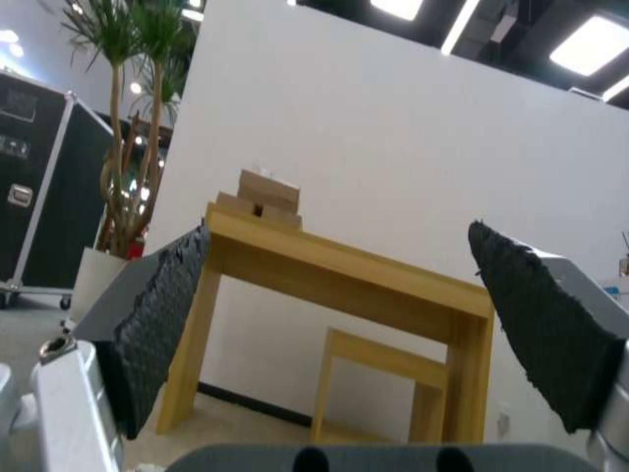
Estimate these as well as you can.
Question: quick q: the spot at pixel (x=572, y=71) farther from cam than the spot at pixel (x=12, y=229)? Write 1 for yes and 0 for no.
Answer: 1

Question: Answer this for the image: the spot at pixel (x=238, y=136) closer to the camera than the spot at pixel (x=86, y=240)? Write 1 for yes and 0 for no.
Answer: 1

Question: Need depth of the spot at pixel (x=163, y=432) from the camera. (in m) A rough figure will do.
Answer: 1.3 m

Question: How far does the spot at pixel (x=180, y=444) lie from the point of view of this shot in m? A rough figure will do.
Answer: 1.3 m

